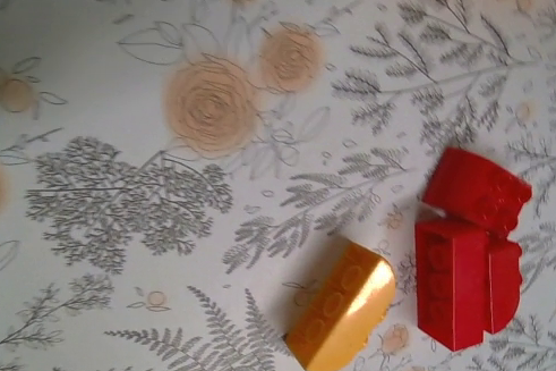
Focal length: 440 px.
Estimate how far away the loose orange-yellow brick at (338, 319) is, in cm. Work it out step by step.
Real size ~ 6.3 cm
Edge pixels: (305, 369), (382, 256)
Size in pixels = sqrt((382 - 305)**2 + (369 - 256)**2) = 137 px
Depth = focal length * real size / size in pixels = 440 * 6.3 / 137 = 20.2 cm
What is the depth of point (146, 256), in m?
0.202
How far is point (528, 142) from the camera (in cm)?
24.9
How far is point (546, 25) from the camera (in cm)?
23.5
